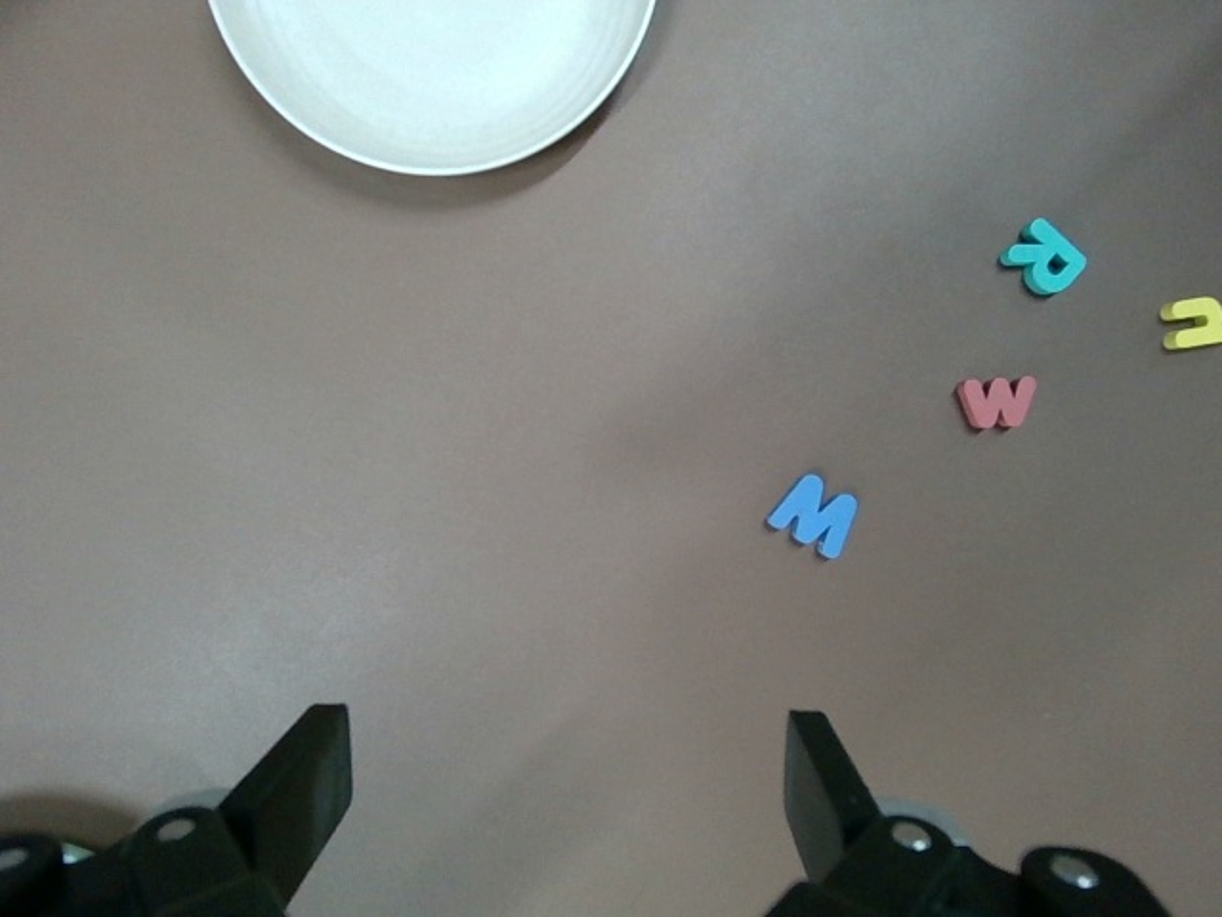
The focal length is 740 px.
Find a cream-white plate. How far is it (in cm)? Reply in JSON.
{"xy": [422, 86], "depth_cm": 34.2}
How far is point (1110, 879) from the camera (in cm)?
9.4
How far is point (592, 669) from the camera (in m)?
0.367
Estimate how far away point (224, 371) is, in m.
0.351
